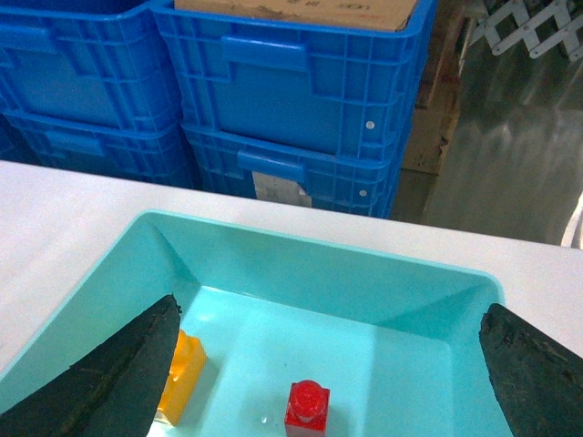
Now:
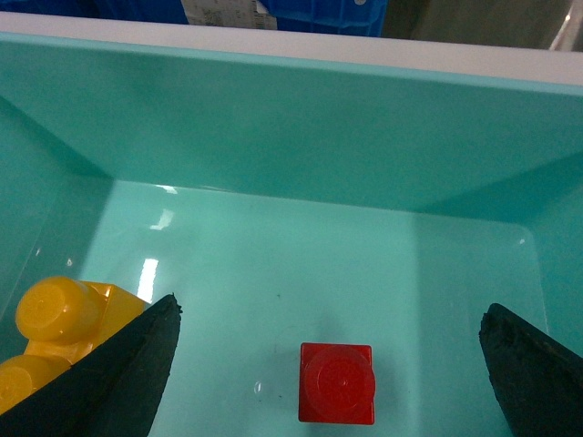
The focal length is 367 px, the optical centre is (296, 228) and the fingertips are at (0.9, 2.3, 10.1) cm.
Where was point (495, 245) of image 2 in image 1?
[425, 351]
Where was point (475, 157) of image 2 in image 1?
[404, 294]
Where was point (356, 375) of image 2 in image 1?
[316, 393]
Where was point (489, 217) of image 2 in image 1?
[422, 333]
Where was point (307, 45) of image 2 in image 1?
[323, 223]
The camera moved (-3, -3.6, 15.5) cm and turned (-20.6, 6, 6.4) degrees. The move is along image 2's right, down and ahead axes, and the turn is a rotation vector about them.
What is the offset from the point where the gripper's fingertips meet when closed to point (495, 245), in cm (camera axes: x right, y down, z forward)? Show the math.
Same point in image 1: (425, 351)
Lens distortion: small
Corrected for the turn = (425, 351) rotated by (20.6, -6, -6.4) degrees = (383, 202)
Disparity in x = 383 − 495 = -112 px
Pixels from centre = 383 − 296 = 87 px
Depth = (focal length × move right − pixels from centre × move ahead) / disparity = (367 × (-3) − 87 × 15.5) / (-112) = (-1101 − 1348.5) / (-112) = -2449.5 / (-112) = 21.9 cm
Right of the camera = (x − centre x) × depth / focal length = (495 − 296) × 21.9 / 367 = 11.9 cm
Down from the camera = (y − centre y) × depth / focal length = (245 − 228) × 21.9 / 367 = 1.0 cm
From the fingertips = (right, down, depth) − fingertips = (11.9, 1.0, 21.9) − (0.9, 2.3, 10.1) = (11.0, -1.3, 11.8) cm
Is that point where the fingertips would close? no
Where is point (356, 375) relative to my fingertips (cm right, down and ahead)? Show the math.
Same point in image 1: (316, 393)
Lens distortion: small
Corrected for the turn = (316, 393) rotated by (20.6, -6, -6.4) degrees = (287, 250)
Disparity in y = 250 − 375 = -125 px
Pixels from centre = 250 − 228 = 22 px
Depth = (focal length × move down − pixels from centre × move ahead) / disparity = (367 × (-3.6) − 22 × 15.5) / (-125) = (-1321.2 − 341) / (-125) = -1662.2 / (-125) = 13.3 cm
Right of the camera = (x − centre x) × depth / focal length = (356 − 296) × 13.3 / 367 = 2.2 cm
Down from the camera = (y − centre y) × depth / focal length = (375 − 228) × 13.3 / 367 = 5.3 cm
From the fingertips = (right, down, depth) − fingertips = (2.2, 5.3, 13.3) − (0.9, 2.3, 10.1) = (1.3, 3.0, 3.2) cm
Is that point where the fingertips would close? no
